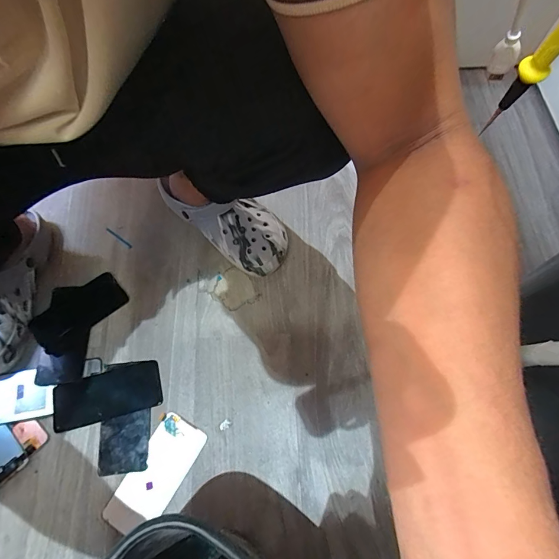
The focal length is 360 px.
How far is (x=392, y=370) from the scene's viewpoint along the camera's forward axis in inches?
7.03

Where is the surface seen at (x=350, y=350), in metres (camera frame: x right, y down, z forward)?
(0.113, 0.113, 0.570)

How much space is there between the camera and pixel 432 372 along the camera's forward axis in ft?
0.52

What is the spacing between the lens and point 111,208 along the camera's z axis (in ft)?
2.16

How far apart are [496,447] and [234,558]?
0.26m

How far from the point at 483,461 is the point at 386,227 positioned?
0.12 m

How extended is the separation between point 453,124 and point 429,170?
0.03 m

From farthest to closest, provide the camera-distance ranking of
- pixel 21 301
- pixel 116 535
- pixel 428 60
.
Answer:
1. pixel 21 301
2. pixel 116 535
3. pixel 428 60

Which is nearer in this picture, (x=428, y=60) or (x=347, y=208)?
(x=428, y=60)

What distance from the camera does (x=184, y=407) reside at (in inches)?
21.08

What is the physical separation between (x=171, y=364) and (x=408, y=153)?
0.48 meters

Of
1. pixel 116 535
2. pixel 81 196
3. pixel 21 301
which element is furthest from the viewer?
pixel 81 196

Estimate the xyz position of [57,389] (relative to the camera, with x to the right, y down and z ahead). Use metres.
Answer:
(-0.333, 0.165, 0.536)

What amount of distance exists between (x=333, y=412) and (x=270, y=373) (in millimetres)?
111

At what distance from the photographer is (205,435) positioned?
0.52 meters

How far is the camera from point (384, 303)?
0.19 meters

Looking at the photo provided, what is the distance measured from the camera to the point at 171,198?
2.054ft

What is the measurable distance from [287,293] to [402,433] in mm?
446

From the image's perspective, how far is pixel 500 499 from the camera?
5.12 inches

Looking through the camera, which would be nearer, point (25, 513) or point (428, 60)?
point (428, 60)

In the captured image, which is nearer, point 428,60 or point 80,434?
point 428,60

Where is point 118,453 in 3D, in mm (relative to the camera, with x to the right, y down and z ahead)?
(-230, 248, 510)

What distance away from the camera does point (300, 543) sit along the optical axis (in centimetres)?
47.6
